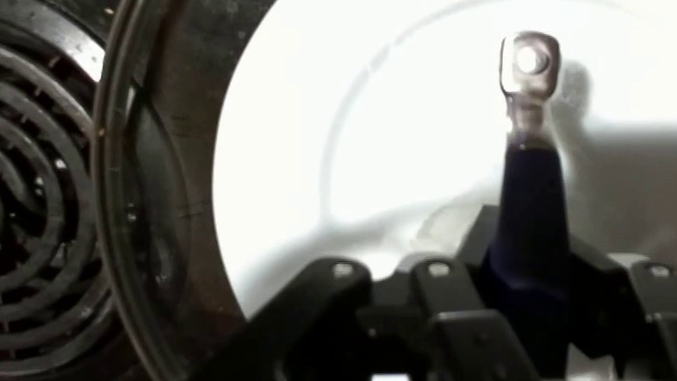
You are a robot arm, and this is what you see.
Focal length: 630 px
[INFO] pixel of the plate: (418, 78)
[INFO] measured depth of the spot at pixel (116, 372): 29 cm
